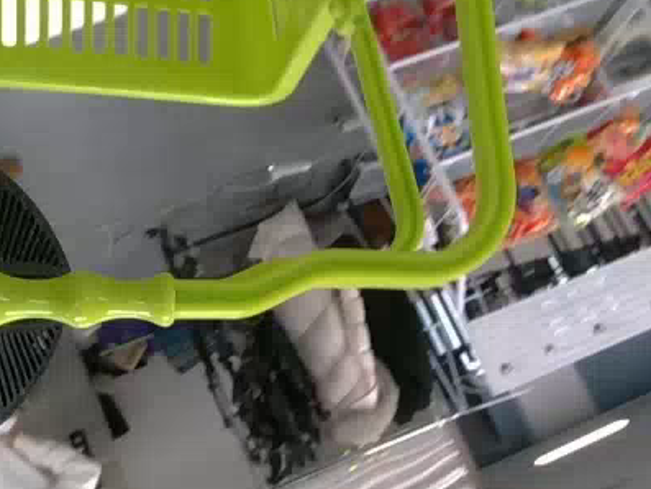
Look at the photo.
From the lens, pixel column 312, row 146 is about 338.9 centimeters away.
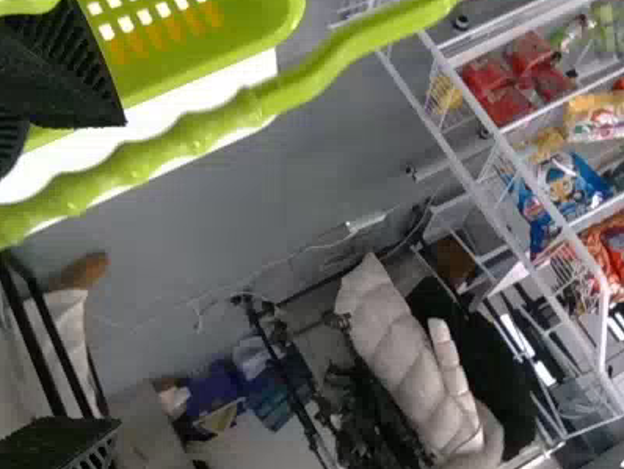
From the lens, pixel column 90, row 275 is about 228.8 centimeters away.
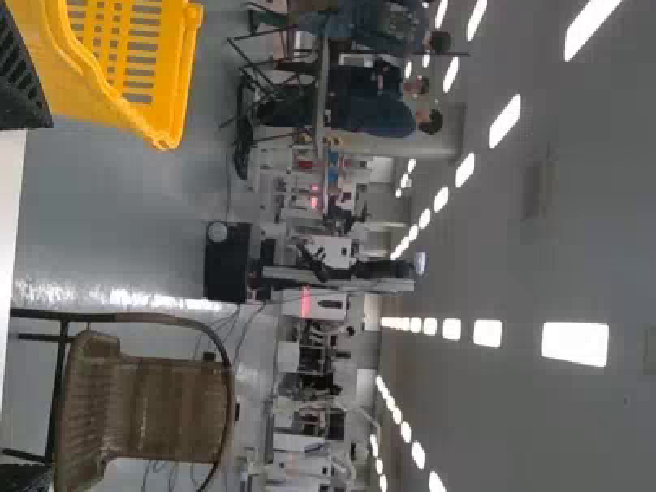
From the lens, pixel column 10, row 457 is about 196.1 centimeters away.
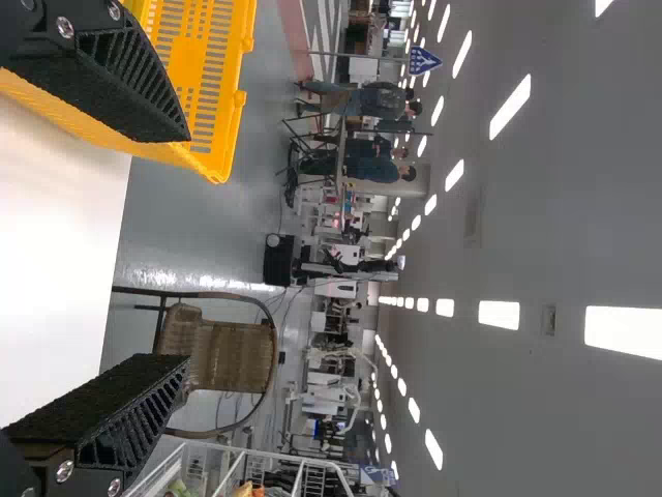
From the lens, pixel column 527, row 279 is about 388.3 centimeters away.
